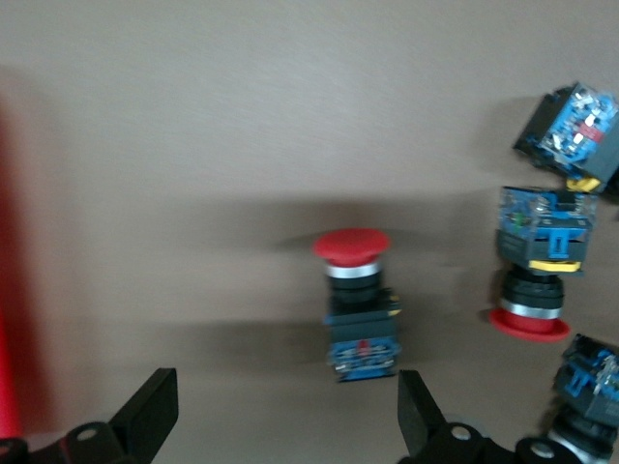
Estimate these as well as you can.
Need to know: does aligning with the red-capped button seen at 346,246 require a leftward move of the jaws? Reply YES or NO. NO
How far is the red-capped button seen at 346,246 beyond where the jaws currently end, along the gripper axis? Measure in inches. 1.1 in
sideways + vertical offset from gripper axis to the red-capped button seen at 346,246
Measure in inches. right 1.1 in, up 2.2 in
